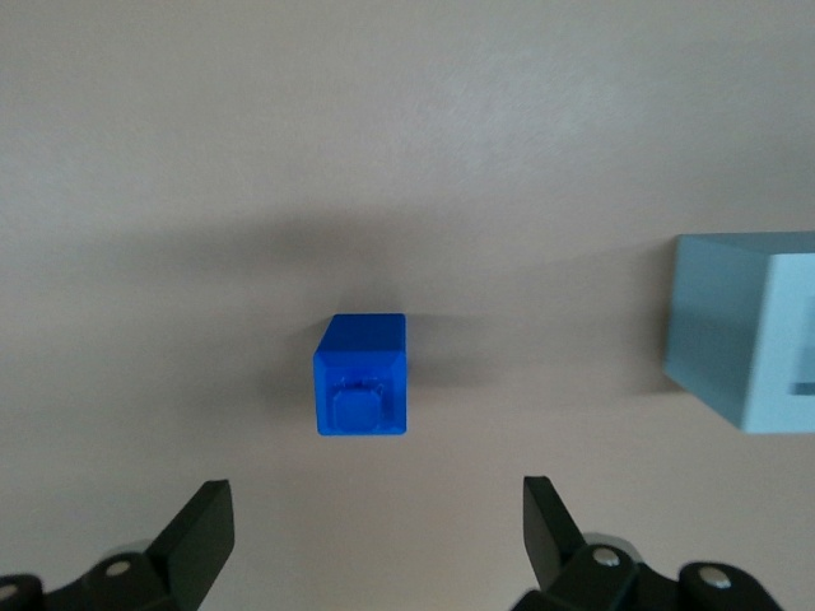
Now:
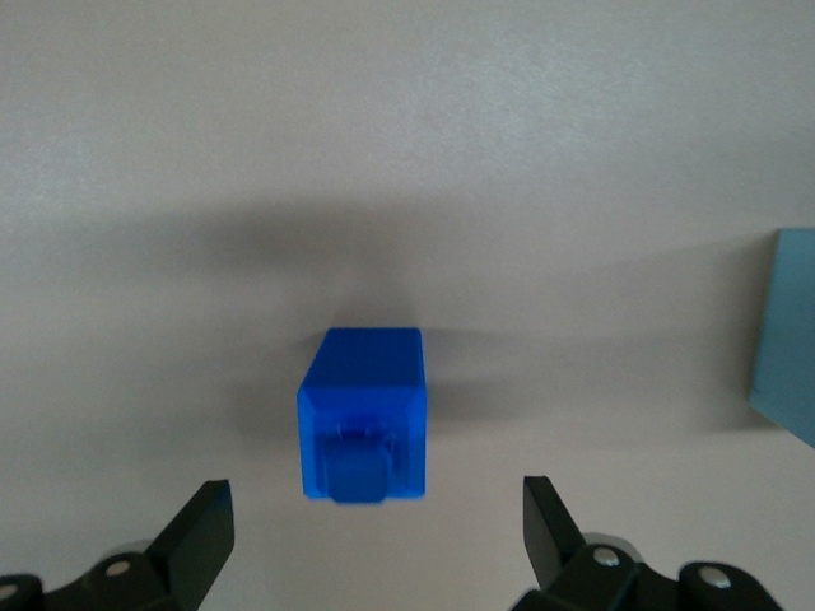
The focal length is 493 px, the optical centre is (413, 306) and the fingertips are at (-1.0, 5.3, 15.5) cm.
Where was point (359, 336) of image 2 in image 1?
[358, 319]
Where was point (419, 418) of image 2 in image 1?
[401, 375]
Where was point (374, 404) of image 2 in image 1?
[369, 364]
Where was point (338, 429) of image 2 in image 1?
[343, 381]
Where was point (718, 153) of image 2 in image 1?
[631, 177]
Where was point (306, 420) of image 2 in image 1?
[320, 375]
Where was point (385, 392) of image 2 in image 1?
[375, 354]
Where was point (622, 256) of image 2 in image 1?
[559, 257]
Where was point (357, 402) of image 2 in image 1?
[355, 361]
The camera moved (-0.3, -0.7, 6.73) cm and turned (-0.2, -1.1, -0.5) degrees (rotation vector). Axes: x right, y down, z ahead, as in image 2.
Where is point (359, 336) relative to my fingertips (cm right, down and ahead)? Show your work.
Same point in image 1: (358, 319)
Lens distortion: small
Without the rotation = (358, 319) rotated by (0.2, 1.1, 0.5) degrees = (367, 317)
Parallax in y = 317 - 336 = -19 px
Pixels from centre = 317 - 306 = 11 px
Depth = (focal length * move down - pixels from centre * move ahead) / parallax = (493 * (-0.7) - 11 * 6.73) / (-19) = (-345.1 - 74.03) / (-19) = -419.13 / (-19) = 22.1 cm
Right of the camera = (x - centre x) * depth / focal length = (359 - 413) * 22.1 / 493 = -2.4 cm
Down from the camera = (y - centre y) * depth / focal length = (336 - 306) * 22.1 / 493 = 1.3 cm
From the fingertips = (right, down, depth) - fingertips = (-2.4, 1.3, 22.1) - (-1.0, 5.3, 15.5) = (-1.4, -4.0, 6.6) cm
Is that point where the fingertips would close? no
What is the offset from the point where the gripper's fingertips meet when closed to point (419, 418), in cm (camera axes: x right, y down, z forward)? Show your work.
Same point in image 1: (401, 375)
Lens distortion: small
Without the rotation = (401, 375) rotated by (0.2, 1.1, 0.5) degrees = (410, 373)
Parallax in y = 373 - 418 = -45 px
Pixels from centre = 373 - 306 = 67 px
Depth = (focal length * move down - pixels from centre * move ahead) / parallax = (493 * (-0.7) - 67 * 6.73) / (-45) = (-345.1 - 450.91) / (-45) = -796.01 / (-45) = 17.7 cm
Right of the camera = (x - centre x) * depth / focal length = (419 - 413) * 17.7 / 493 = 0.2 cm
Down from the camera = (y - centre y) * depth / focal length = (418 - 306) * 17.7 / 493 = 4.0 cm
From the fingertips = (right, down, depth) - fingertips = (0.2, 4.0, 17.7) - (-1.0, 5.3, 15.5) = (1.2, -1.3, 2.2) cm
Is that point where the fingertips would close? no
